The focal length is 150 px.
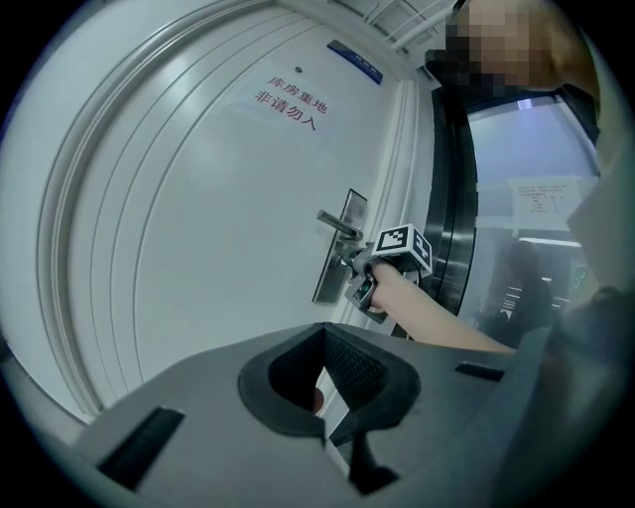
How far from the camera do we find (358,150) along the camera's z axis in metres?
0.411

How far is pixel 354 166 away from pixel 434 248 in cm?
43.9

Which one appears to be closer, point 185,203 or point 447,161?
point 185,203

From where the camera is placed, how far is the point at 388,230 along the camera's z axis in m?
0.259

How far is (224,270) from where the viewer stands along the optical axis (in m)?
0.288

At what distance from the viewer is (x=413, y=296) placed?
7.68 inches

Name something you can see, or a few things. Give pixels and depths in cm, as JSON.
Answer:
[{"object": "lock plate", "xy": [332, 263], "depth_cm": 39.9}]

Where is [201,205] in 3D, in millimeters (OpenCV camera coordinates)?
(-244, -96, 255)

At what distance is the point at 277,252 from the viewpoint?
13.25 inches

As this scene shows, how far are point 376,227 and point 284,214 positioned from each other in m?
0.264

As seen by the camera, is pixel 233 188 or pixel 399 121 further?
pixel 399 121

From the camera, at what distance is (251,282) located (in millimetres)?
316

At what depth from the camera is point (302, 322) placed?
0.378 m

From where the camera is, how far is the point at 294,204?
344 millimetres

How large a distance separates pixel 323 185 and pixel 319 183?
12mm

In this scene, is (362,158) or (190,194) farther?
(362,158)

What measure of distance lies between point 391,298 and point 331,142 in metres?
0.422

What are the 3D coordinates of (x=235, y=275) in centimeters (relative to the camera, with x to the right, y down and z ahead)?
(-18.4, 5.1, 29.9)
